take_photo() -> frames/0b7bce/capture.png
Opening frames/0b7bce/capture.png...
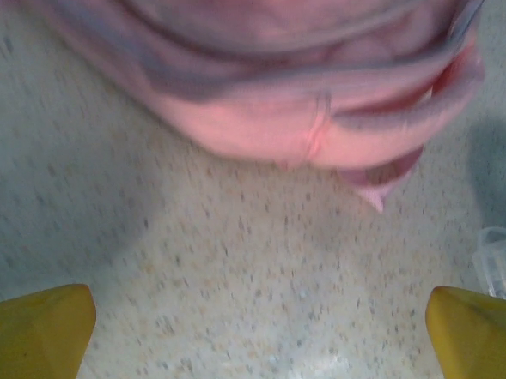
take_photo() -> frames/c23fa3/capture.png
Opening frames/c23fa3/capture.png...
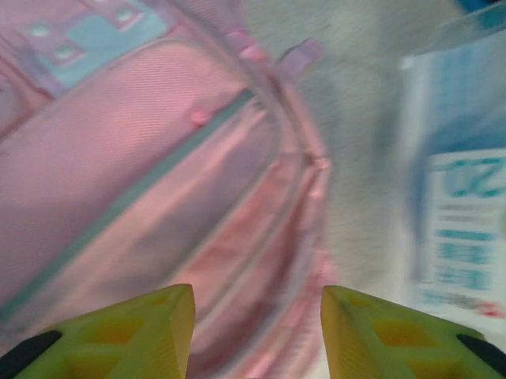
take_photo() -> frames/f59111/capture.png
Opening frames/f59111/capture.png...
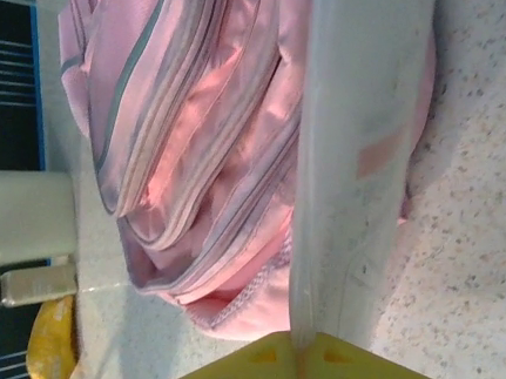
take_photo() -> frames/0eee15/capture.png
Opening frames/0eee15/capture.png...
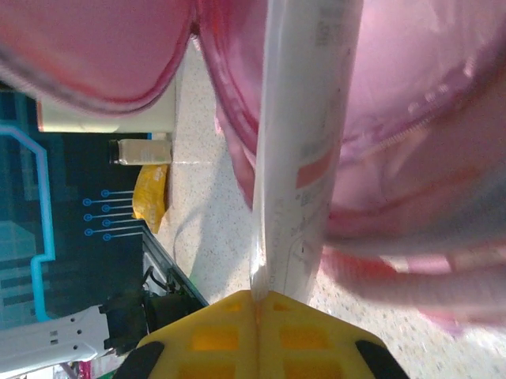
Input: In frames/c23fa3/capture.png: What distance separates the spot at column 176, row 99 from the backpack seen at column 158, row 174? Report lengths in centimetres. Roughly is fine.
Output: 6
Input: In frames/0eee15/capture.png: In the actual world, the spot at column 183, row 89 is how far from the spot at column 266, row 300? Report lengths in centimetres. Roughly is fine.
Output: 48
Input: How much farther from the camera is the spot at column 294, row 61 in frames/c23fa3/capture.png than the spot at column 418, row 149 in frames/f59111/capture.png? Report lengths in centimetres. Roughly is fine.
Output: 15
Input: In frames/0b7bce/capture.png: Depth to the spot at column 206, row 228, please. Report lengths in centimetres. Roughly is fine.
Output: 20
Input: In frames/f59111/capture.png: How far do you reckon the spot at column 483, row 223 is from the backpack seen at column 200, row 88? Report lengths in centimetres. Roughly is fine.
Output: 15
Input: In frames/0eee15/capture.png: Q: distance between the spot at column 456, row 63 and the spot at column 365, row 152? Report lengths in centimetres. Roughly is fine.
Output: 7
